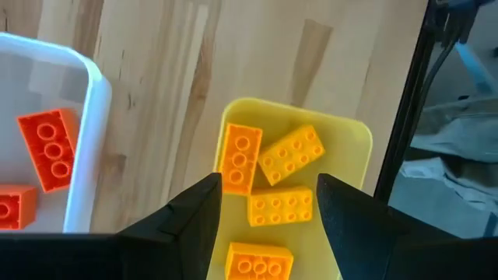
Between the orange-yellow brick at <277, 206> and the red block at <49, 127>, which sits closer to the tool tip? orange-yellow brick
distance from fingertips to the studded orange-yellow block at <243, 136> (centimetres)? Round it. Just the number. 12
what is distance of the yellow tray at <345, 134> to the camera
Answer in centimetres. Round it. Just the number. 24
Does the hand's line of travel pass the yellow tray at a distance of 3.8 centimetres or less? No.
